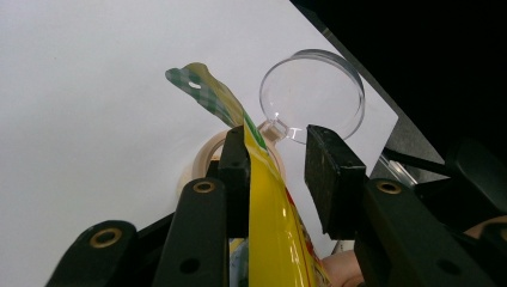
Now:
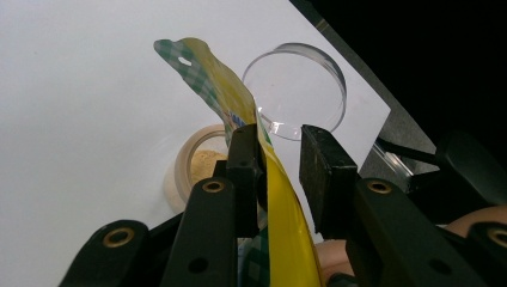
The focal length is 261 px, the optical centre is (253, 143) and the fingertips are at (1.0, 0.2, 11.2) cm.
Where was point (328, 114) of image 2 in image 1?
[345, 119]
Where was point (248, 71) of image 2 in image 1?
[266, 78]
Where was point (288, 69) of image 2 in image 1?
[306, 75]
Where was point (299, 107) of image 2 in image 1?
[317, 112]
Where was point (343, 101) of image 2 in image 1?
[361, 105]
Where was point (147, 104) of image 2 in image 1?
[162, 109]
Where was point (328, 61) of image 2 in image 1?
[345, 65]
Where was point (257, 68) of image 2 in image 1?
[275, 75]
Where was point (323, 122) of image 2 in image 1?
[340, 127]
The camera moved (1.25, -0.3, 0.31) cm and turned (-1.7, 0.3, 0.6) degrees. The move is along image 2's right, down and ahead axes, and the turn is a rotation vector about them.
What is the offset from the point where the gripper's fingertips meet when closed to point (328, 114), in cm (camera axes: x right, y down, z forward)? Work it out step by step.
Same point in image 1: (345, 119)
Lens distortion: small
Without the rotation = (345, 119) rotated by (1.7, -0.3, -0.6) degrees = (343, 110)
Parallax in x = 343 - 328 = 15 px
Pixels from centre = 343 - 253 = 90 px
Depth = (focal length · move right - pixels from centre · move ahead) / parallax = (261 · 1.25 - 90 · 0.31) / 15 = (326.25 - 27.9) / 15 = 298.35 / 15 = 19.9 cm
Right of the camera = (x - centre x) · depth / focal length = (328 - 253) · 19.9 / 261 = 5.7 cm
Down from the camera = (y - centre y) · depth / focal length = (114 - 143) · 19.9 / 261 = -2.2 cm
Offset = (right, down, depth) - fingertips = (5.7, -2.2, 19.9) - (1.0, 0.2, 11.2) = (4.7, -2.4, 8.7) cm
Between the fingers? no
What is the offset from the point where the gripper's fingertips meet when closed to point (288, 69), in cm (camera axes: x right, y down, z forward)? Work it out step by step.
Same point in image 1: (306, 75)
Lens distortion: small
Without the rotation = (306, 75) rotated by (1.7, -0.3, -0.6) degrees = (304, 66)
Parallax in x = 304 - 288 = 16 px
Pixels from centre = 304 - 253 = 51 px
Depth = (focal length · move right - pixels from centre · move ahead) / parallax = (261 · 1.25 - 51 · 0.31) / 16 = (326.25 - 15.81) / 16 = 310.44 / 16 = 19.4 cm
Right of the camera = (x - centre x) · depth / focal length = (288 - 253) · 19.4 / 261 = 2.6 cm
Down from the camera = (y - centre y) · depth / focal length = (69 - 143) · 19.4 / 261 = -5.5 cm
Offset = (right, down, depth) - fingertips = (2.6, -5.5, 19.4) - (1.0, 0.2, 11.2) = (1.6, -5.7, 8.2) cm
Between the fingers? no
